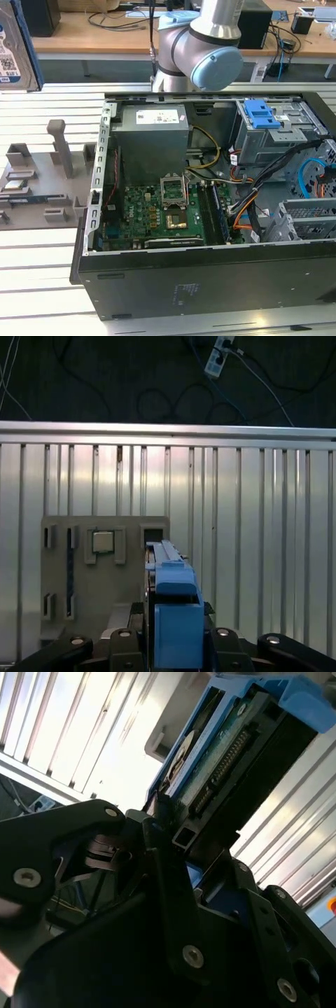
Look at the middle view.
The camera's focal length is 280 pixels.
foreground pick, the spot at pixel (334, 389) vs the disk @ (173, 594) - the disk @ (173, 594)
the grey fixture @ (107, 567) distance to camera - 44.0 cm
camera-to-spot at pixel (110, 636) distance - 10.9 cm
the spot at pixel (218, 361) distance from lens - 133.7 cm
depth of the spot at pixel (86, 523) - 43.8 cm
